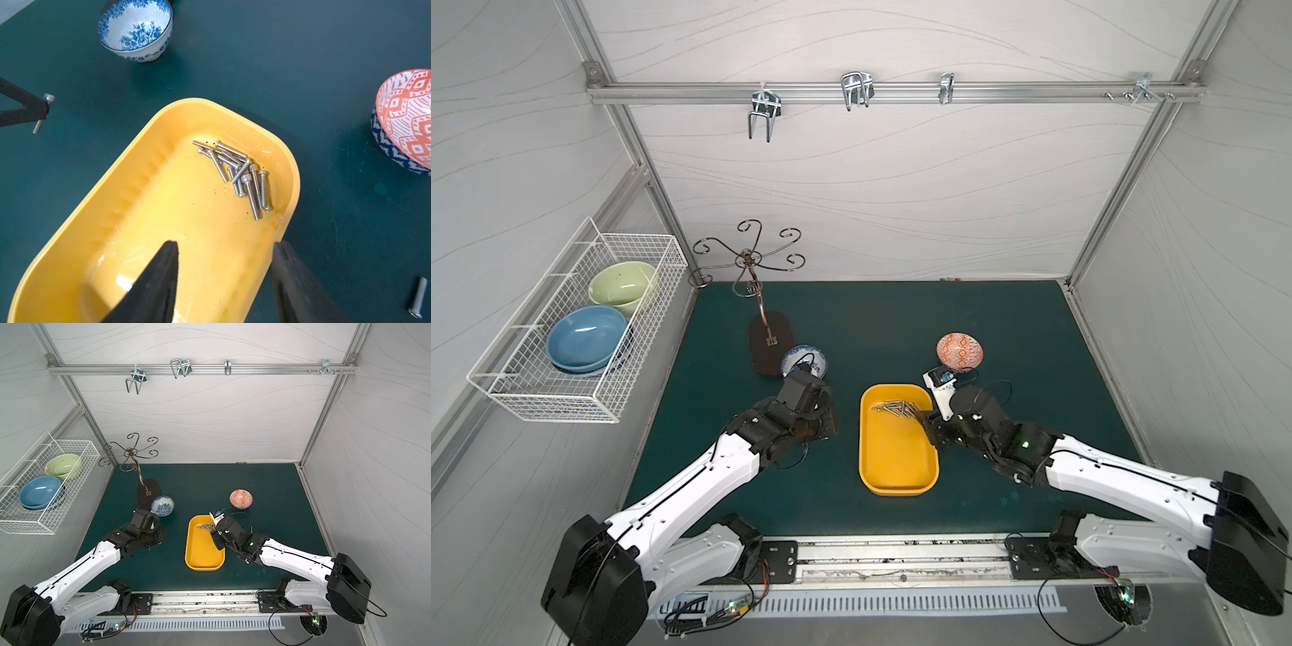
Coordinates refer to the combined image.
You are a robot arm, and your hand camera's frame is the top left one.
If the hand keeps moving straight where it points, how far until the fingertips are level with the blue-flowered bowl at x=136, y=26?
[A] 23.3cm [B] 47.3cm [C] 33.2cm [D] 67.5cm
[C] 33.2cm
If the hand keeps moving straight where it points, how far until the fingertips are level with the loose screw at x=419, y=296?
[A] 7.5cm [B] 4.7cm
[B] 4.7cm
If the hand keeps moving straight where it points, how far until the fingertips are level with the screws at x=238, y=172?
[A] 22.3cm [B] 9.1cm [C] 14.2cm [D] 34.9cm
[C] 14.2cm
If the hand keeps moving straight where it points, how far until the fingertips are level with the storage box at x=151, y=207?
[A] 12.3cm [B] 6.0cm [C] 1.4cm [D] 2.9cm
[A] 12.3cm
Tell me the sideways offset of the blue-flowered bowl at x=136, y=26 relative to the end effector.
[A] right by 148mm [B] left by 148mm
[B] left by 148mm
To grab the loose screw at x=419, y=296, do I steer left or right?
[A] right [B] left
[A] right
